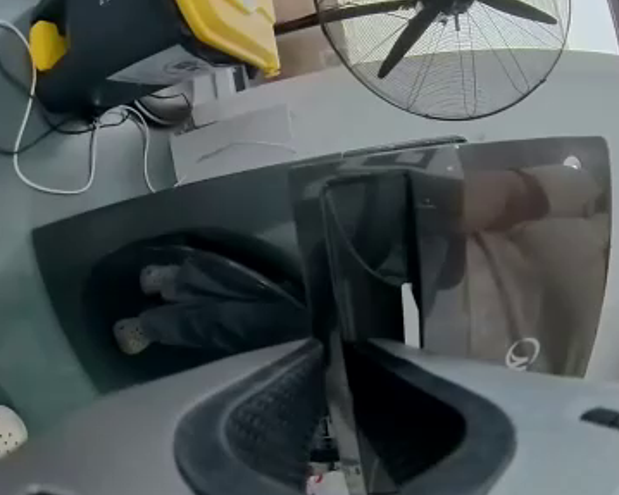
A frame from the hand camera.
Along the camera's viewing axis, the thin dark plate at (343, 280) is 0.11 meters out.
In the depth comparison of the point at (400, 125) and the point at (430, 90), the closer one is the point at (430, 90).
The z-distance from the camera to the point at (290, 88) is 0.91 meters.
